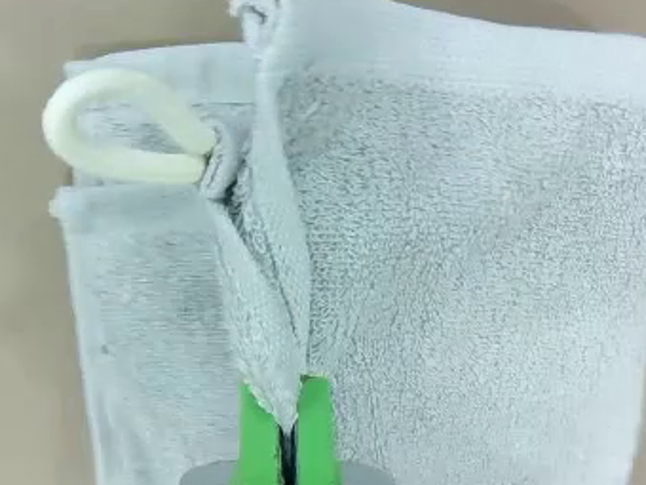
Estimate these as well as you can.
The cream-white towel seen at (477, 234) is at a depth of 0.19 m.
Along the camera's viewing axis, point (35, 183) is 0.20 m out.
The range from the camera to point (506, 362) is 0.20 m.
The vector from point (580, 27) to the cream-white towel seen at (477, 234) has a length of 0.08 m.
